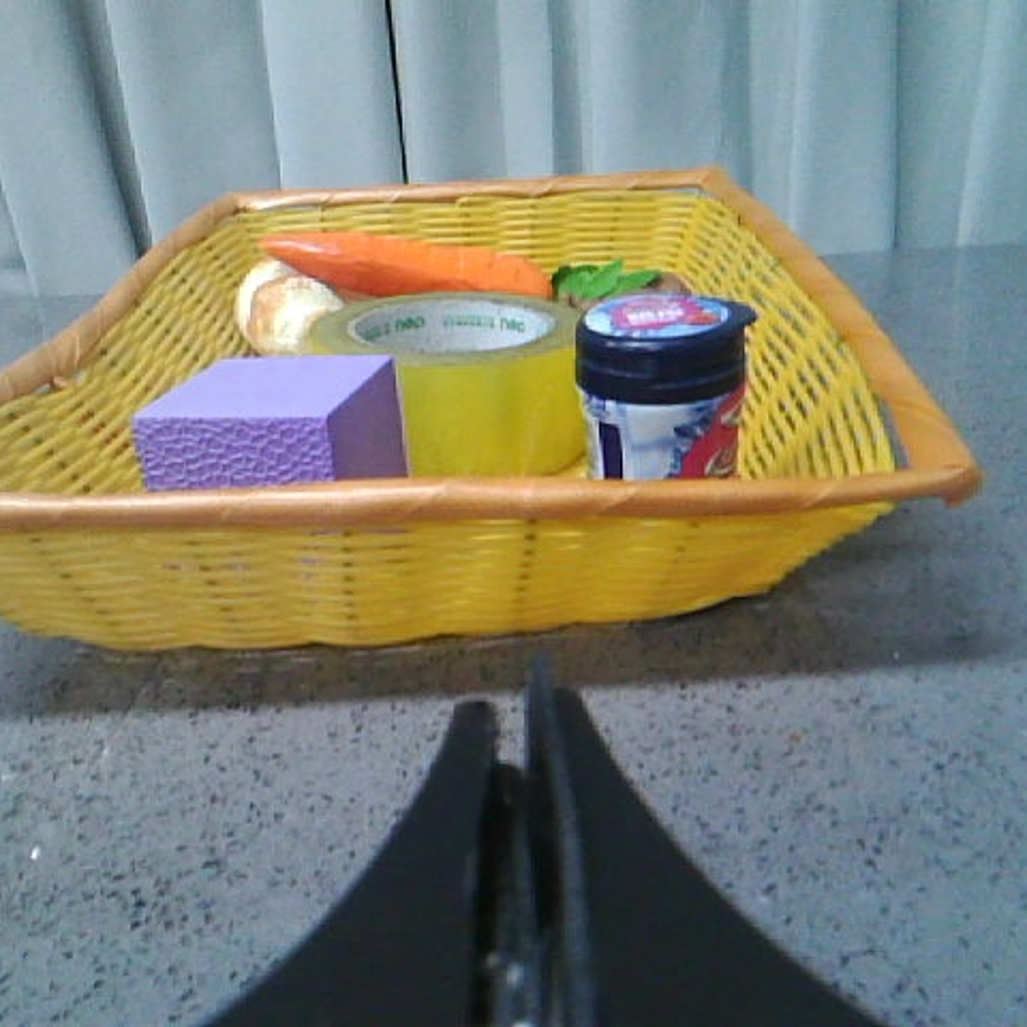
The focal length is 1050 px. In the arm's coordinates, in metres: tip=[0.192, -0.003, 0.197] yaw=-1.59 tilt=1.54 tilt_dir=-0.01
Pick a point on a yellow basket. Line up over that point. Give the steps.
Yellow basket: at (424, 565)
Where the gripper would land: below the image
Offset right in the image: about -0.028 m
Offset up in the image: about 0.142 m
Image right, in the arm's axes = (cos(yaw), sin(yaw)) = (cos(-1.59), sin(-1.59)) = (-0.019, -1.000)
Image up, in the arm's axes = (-sin(yaw), cos(yaw)) = (1.000, -0.019)
Move = offset right * image right + offset up * image up = -0.028 * (-0.019, -1.000) + 0.142 * (1.000, -0.019) = (0.143, 0.025) m
Goal = tip + move = (0.192, -0.003) + (0.143, 0.025) = (0.335, 0.022) m
Distance to move = sqrt(0.143^2 + 0.025^2) = 0.145 m
Lined up before moving (within 0.02 m)? 0.145 >= 0.02, so no
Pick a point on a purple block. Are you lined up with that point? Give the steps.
Purple block: at (257, 418)
Where the gripper would land: below the image
Offset right in the image: about -0.072 m
Offset up in the image: about 0.178 m
Image right, in the arm's axes = (cos(yaw), sin(yaw)) = (cos(-1.59), sin(-1.59)) = (-0.019, -1.000)
Image up, in the arm's axes = (-sin(yaw), cos(yaw)) = (1.000, -0.019)
Move = offset right * image right + offset up * image up = -0.072 * (-0.019, -1.000) + 0.178 * (1.000, -0.019) = (0.179, 0.069) m
Goal = tip + move = (0.192, -0.003) + (0.179, 0.069) = (0.371, 0.066) m
Distance to move = sqrt(0.179^2 + 0.069^2) = 0.192 m
Lined up (within 0.02 m)? 0.192 >= 0.02, so no
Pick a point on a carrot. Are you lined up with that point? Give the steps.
Carrot: at (362, 262)
Where the gripper would land: below the image
Offset right in the image: about -0.074 m
Offset up in the image: about 0.407 m
Image right, in the arm's axes = (cos(yaw), sin(yaw)) = (cos(-1.59), sin(-1.59)) = (-0.019, -1.000)
Image up, in the arm's axes = (-sin(yaw), cos(yaw)) = (1.000, -0.019)
Move = offset right * image right + offset up * image up = -0.074 * (-0.019, -1.000) + 0.407 * (1.000, -0.019) = (0.408, 0.066) m
Goal = tip + move = (0.192, -0.003) + (0.408, 0.066) = (0.600, 0.063) m
Distance to move = sqrt(0.408^2 + 0.066^2) = 0.413 m
Lined up (within 0.02 m)? 0.413 >= 0.02, so no
